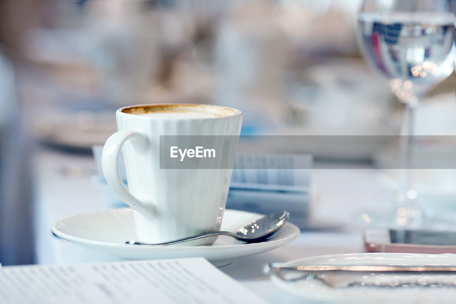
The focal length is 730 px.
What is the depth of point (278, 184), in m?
0.56
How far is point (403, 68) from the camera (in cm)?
59.6
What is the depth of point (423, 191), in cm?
65.5
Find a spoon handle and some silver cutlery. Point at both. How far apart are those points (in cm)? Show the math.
Spoon handle: at (188, 238), depth ≈ 44.8 cm
Silver cutlery: at (243, 232), depth ≈ 48.1 cm
Offset in the image plane ≈ 3.5 cm
Depth offset = 48.1 - 44.8 = 3.3 cm
Total distance = √(offset in the image plane² + depth offset²) = √(3.5² + 3.3²) = 4.8 cm
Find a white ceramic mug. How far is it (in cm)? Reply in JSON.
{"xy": [164, 186], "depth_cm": 45.0}
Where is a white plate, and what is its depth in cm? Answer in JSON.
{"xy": [123, 229], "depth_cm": 49.8}
